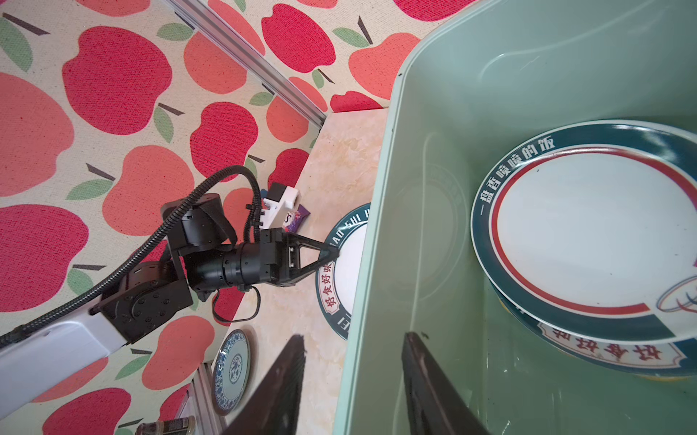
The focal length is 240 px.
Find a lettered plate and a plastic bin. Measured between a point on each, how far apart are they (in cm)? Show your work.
Lettered plate: at (584, 215), depth: about 21.6 cm
Plastic bin: at (526, 67), depth: about 19.7 cm
Gap in the image plane: about 13.0 cm
Depth gap = 21.6 - 19.7 = 1.9 cm
Distance = sqrt(gap in the image plane^2 + depth gap^2) = sqrt(13.0^2 + 1.9^2) = 13.1 cm
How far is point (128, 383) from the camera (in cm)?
57.4
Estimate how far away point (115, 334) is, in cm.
26.5
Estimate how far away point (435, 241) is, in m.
0.214
